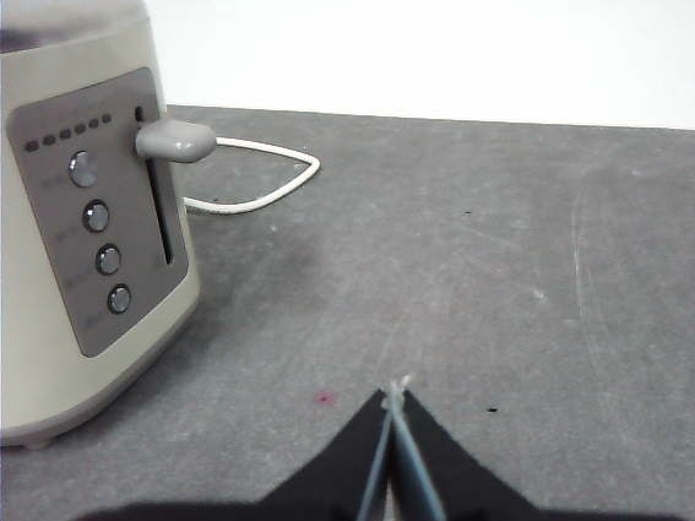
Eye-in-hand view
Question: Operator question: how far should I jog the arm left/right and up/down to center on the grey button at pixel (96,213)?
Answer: 126 millimeters to the left / 20 millimeters up.

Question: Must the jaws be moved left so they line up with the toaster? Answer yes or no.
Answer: Yes.

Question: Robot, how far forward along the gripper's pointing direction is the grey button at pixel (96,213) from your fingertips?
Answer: Roughly 110 millimeters.

